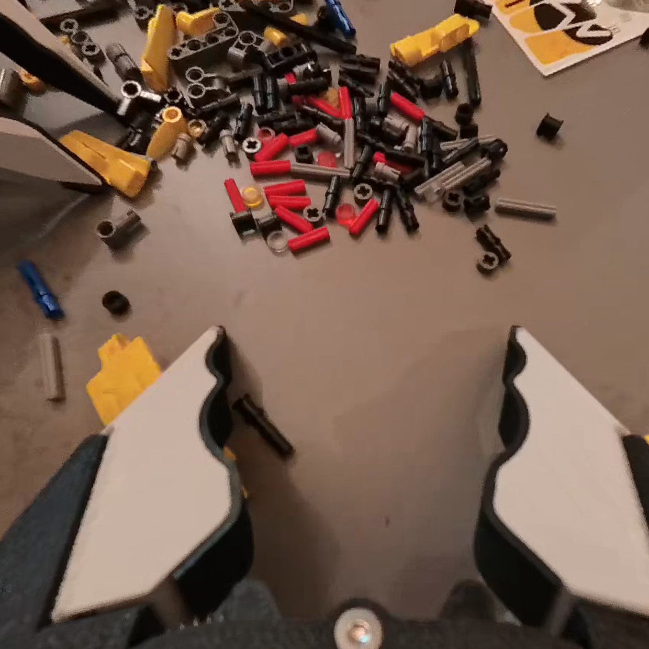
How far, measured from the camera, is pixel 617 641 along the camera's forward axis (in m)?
0.047

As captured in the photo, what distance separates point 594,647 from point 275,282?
13.9 cm

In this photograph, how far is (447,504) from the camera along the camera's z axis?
0.426 feet

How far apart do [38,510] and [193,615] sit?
33mm

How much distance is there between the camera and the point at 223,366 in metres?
0.127

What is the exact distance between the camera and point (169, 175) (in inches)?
7.18

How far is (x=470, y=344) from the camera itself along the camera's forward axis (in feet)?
0.488

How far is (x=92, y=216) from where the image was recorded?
178mm

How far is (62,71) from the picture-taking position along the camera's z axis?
175mm

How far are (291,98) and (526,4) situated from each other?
121 millimetres

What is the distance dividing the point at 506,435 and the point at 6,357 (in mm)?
167

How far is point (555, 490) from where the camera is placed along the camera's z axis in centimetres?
6.9

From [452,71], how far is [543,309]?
110 mm

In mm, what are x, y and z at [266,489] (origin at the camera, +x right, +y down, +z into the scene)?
(-18, 55, 136)

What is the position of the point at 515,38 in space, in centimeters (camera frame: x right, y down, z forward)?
(8.8, -12.7, 19.7)

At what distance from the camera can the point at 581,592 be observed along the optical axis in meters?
0.053

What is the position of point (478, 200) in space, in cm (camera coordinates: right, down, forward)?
(6.0, -4.6, 16.2)
